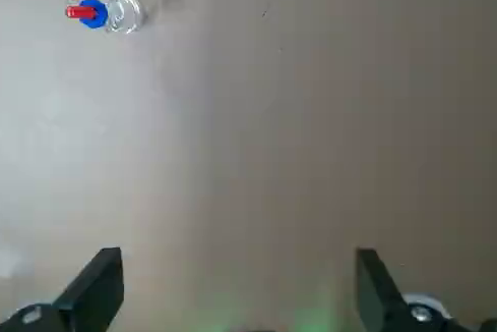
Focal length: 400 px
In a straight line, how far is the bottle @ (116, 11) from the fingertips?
438mm
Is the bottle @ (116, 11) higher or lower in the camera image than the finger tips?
higher
